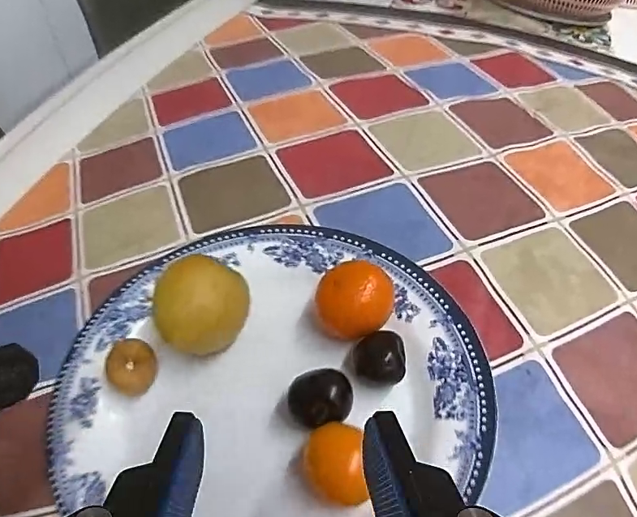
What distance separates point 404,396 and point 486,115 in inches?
10.43

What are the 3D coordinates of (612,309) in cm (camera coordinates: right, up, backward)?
(17.2, -2.7, -25.5)

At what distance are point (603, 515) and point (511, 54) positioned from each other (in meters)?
0.44

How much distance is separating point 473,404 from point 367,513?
2.65 inches

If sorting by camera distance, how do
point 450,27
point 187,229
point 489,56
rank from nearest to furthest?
1. point 187,229
2. point 489,56
3. point 450,27

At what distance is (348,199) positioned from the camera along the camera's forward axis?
32.5 cm

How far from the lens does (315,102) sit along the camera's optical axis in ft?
1.35

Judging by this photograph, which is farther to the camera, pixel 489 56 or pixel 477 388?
pixel 489 56

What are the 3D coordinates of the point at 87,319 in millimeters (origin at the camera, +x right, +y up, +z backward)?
(-137, -35, -273)

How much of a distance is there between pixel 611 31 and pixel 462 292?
52.8cm

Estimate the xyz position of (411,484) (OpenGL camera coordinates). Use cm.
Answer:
(1.9, -4.4, -8.9)

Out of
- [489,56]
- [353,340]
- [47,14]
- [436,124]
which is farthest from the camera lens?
[47,14]

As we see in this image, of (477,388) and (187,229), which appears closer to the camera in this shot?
(477,388)

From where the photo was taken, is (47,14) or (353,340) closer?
(353,340)

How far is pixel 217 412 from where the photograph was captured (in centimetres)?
22.7

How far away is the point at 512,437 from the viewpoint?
21.2 cm

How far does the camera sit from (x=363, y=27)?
0.52m

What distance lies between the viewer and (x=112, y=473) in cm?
20.2

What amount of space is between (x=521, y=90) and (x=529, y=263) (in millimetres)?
217

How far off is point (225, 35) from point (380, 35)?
0.18m

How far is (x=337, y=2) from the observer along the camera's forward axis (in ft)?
1.91

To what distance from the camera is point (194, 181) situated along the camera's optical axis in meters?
0.35

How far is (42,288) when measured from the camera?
29.1 centimetres
